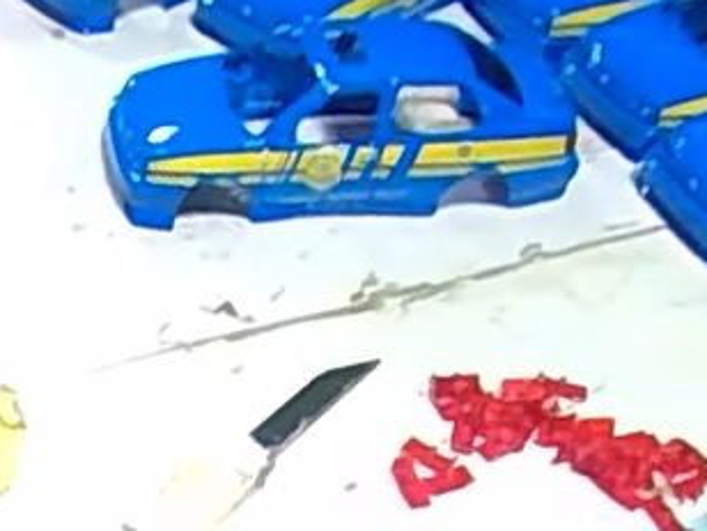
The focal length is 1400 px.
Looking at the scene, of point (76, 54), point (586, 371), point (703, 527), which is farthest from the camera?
point (76, 54)

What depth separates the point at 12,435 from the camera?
31.3cm

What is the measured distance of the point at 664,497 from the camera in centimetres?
32.3

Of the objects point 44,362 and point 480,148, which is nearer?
point 44,362

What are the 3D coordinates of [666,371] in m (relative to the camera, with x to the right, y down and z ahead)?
(0.077, 0.026, 0.353)

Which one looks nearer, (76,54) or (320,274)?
(320,274)

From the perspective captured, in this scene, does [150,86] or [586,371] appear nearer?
[586,371]

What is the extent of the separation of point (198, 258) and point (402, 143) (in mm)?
62

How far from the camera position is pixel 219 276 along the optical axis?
36.3 cm

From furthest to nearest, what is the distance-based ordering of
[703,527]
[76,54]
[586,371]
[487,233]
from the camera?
[76,54]
[487,233]
[586,371]
[703,527]

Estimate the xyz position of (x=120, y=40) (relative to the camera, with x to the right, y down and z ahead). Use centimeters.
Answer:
(-7.5, -7.2, 44.8)

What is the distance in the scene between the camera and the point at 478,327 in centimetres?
36.2

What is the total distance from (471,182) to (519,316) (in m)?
0.045

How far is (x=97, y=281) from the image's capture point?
0.358 m

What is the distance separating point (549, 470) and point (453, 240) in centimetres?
8.4

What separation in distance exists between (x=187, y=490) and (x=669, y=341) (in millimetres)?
134

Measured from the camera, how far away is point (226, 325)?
34.9 cm

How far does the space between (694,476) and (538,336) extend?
0.180 feet

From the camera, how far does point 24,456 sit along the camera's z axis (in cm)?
31.0

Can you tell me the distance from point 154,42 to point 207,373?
0.155m

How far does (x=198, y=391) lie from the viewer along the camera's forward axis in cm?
33.0

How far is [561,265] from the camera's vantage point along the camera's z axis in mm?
385

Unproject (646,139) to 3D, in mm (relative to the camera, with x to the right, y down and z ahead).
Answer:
(86, -37, 421)
